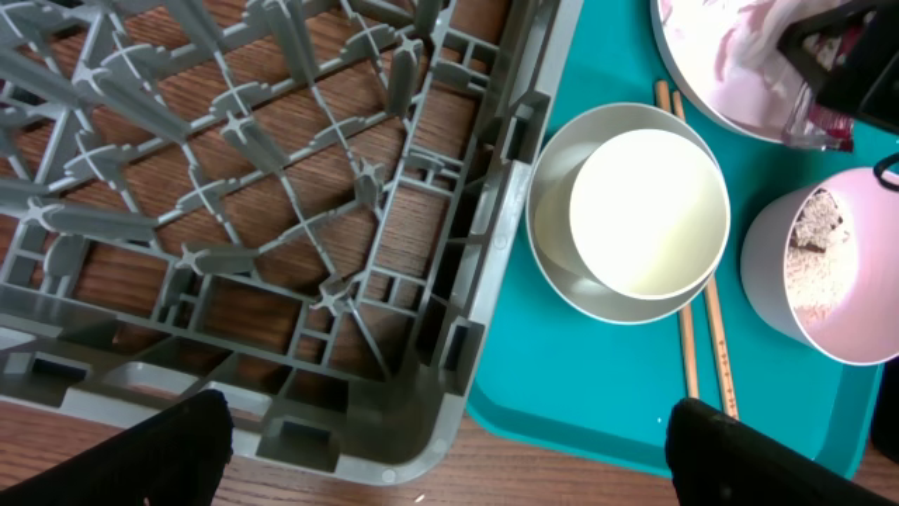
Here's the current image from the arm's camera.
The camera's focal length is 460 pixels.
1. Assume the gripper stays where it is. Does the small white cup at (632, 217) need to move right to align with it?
No
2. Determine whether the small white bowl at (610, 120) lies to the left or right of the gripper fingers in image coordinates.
right
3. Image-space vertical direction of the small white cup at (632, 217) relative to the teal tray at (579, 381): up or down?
up
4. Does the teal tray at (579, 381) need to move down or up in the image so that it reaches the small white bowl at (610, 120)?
up
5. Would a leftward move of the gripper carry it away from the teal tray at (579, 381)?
Yes
